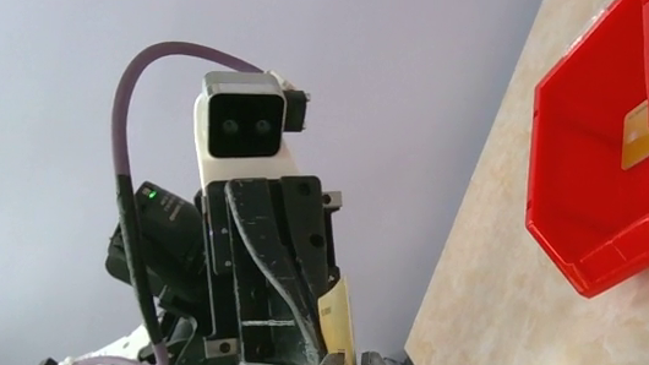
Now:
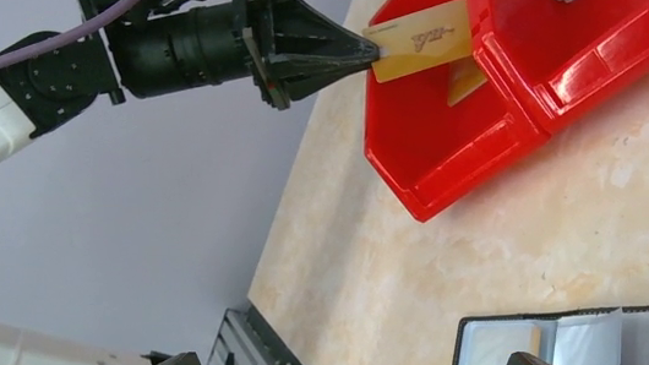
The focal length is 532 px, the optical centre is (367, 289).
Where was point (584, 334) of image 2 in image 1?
out of view
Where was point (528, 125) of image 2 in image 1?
out of view
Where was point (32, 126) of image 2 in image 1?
moved
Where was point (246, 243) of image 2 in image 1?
[406, 294]
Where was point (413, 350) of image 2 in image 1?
out of view
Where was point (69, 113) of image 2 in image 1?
moved
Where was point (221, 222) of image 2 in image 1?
[382, 273]
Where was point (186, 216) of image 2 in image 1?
[351, 267]
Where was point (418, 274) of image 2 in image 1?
[581, 351]
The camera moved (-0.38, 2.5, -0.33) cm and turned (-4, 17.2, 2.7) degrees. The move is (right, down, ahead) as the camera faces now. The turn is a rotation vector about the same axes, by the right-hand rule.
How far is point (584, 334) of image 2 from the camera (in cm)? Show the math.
Match in image 1: out of view, so can't triangulate
Depth ≈ 27.4 cm
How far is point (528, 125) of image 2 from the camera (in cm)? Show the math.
Match in image 1: out of view, so can't triangulate
Depth ≈ 30.9 cm
